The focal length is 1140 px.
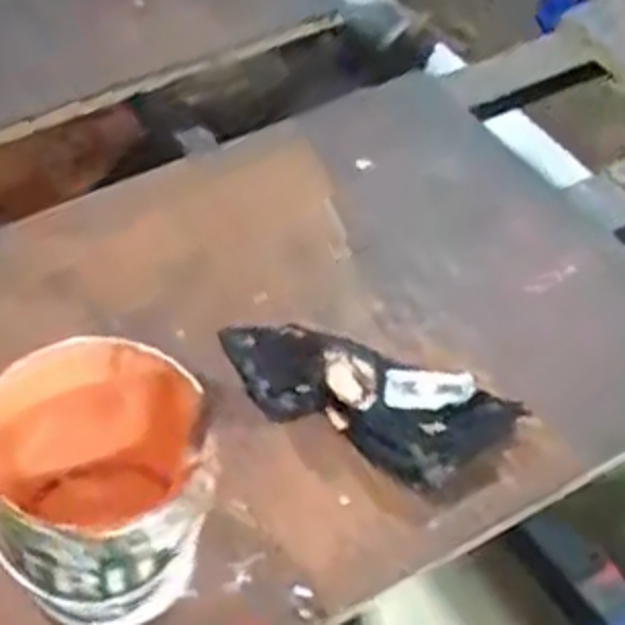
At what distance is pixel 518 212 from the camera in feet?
3.022

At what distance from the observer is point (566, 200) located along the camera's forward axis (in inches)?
36.91

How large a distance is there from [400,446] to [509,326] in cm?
15.4

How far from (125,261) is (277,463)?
7.85 inches

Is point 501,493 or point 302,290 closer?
point 501,493

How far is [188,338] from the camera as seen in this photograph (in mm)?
813

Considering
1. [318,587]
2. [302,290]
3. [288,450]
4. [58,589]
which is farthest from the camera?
[302,290]

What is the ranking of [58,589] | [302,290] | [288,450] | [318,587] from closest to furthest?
[58,589], [318,587], [288,450], [302,290]

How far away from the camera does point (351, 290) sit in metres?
0.847

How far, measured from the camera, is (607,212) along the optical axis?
0.955 meters

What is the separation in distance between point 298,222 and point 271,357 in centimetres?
14.0

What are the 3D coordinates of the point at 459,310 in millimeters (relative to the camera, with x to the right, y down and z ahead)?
(108, -1, 853)

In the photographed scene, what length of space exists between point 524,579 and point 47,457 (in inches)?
27.46

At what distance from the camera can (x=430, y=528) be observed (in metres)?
0.714

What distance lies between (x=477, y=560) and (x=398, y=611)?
0.103 meters

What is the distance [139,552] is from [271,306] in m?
0.295

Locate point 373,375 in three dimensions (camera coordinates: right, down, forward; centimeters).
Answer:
(4.0, 4.2, 75.3)

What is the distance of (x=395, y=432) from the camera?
75.3cm

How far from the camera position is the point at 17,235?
86.0cm

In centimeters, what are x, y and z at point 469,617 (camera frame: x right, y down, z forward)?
(16.8, 32.9, 123.4)

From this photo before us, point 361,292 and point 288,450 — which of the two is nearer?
point 288,450

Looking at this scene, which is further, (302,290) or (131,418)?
(302,290)

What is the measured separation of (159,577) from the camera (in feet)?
1.997
